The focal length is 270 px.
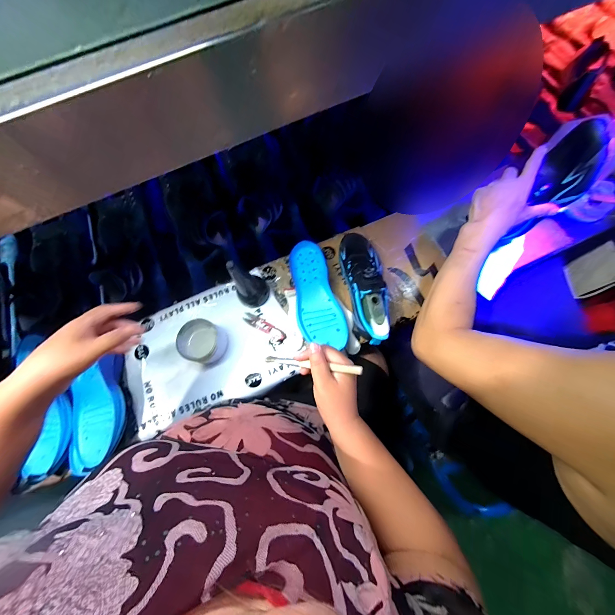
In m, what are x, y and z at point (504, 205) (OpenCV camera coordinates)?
(0.326, -0.169, 0.450)

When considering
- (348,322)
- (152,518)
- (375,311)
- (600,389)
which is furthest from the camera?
(348,322)

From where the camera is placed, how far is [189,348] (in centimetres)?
53.9

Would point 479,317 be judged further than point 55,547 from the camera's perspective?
Yes

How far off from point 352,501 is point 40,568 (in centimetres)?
24.5

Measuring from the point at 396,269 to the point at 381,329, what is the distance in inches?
7.49

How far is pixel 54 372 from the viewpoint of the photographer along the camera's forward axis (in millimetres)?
316

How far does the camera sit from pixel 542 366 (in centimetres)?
29.6

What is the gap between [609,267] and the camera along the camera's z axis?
0.80 meters

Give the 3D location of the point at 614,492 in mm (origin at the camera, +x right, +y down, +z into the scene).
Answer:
(295, 178, 261)

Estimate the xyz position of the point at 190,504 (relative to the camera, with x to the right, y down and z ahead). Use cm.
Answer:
(-9.5, 16.0, 22.1)

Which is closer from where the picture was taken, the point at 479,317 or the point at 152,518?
the point at 152,518

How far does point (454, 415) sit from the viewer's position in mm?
586

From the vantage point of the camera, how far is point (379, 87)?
741 mm

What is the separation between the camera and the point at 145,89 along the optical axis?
51.3 centimetres

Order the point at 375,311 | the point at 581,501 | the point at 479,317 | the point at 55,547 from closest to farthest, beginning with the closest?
the point at 55,547, the point at 581,501, the point at 375,311, the point at 479,317

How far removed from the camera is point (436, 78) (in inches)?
27.46

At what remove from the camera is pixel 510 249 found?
1.946 ft

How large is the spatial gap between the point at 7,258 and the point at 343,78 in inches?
41.50

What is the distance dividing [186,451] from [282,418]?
16.1 cm

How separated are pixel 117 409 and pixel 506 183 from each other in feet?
2.65

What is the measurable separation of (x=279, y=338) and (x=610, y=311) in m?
1.02

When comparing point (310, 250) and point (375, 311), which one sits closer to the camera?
point (375, 311)
